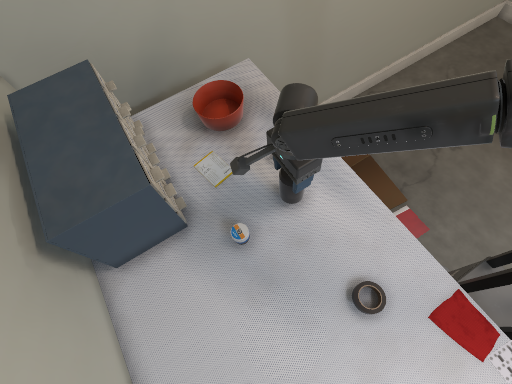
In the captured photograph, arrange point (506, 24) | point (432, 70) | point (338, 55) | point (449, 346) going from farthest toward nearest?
point (506, 24), point (432, 70), point (338, 55), point (449, 346)

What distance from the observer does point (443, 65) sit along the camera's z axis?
179.6 centimetres

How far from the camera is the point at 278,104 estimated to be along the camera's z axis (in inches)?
15.24

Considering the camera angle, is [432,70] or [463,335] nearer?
[463,335]

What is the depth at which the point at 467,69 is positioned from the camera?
176.5cm

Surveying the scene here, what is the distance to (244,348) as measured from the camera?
525 millimetres

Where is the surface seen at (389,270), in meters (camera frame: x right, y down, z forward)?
(0.266, 0.156, 0.563)

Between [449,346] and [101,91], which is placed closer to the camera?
[449,346]

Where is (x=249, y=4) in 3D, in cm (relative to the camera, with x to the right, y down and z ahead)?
(-2.1, -61.7, 93.1)

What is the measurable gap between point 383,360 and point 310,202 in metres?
0.324

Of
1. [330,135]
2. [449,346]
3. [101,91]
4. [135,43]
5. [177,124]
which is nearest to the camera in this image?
[330,135]

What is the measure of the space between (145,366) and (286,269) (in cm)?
31.9

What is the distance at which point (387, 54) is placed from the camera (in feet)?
5.276

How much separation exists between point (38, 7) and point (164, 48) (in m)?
0.320

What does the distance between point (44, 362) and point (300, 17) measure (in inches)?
48.23

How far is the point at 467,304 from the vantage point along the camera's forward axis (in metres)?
0.524

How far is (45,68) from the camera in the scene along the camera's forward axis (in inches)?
29.90

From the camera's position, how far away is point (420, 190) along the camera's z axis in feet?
4.730

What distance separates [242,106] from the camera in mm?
724

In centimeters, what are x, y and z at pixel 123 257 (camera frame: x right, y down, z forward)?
(-27.7, 13.7, 59.1)

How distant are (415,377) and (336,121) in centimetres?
46.9

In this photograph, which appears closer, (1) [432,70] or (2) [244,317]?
(2) [244,317]

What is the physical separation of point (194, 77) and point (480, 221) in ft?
4.740
